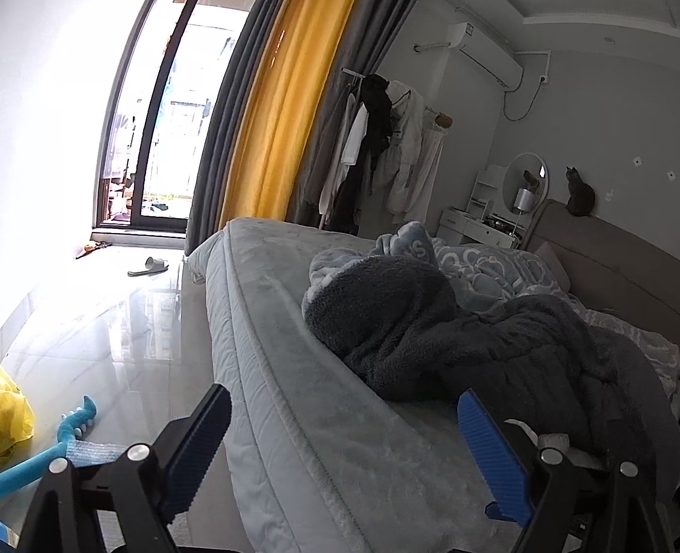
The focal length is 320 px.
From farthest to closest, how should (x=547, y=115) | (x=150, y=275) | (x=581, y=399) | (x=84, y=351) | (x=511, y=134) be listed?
(x=511, y=134) > (x=547, y=115) > (x=150, y=275) > (x=84, y=351) > (x=581, y=399)

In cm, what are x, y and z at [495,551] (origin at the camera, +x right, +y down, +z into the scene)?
(15.4, 26.5, 18.9)

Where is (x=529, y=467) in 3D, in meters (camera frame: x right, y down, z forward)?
(0.052, 0.050, 0.062)

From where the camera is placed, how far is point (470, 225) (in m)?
2.33

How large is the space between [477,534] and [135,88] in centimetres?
252.0

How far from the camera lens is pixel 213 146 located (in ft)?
5.24

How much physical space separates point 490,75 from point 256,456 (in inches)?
122.82

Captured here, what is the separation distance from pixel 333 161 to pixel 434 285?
59.28 inches

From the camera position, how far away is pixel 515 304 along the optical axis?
0.64 metres

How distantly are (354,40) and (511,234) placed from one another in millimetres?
1754

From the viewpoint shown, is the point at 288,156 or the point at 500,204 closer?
the point at 288,156

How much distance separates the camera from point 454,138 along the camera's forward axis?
2335 millimetres

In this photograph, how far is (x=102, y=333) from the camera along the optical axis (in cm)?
93.1

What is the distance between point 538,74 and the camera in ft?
6.47

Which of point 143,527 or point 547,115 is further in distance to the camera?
point 547,115

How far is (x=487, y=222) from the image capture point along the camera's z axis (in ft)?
7.72

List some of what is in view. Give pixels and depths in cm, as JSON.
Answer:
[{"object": "cat", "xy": [578, 192], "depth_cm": 167.5}]

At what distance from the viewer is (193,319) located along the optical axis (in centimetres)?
122.0
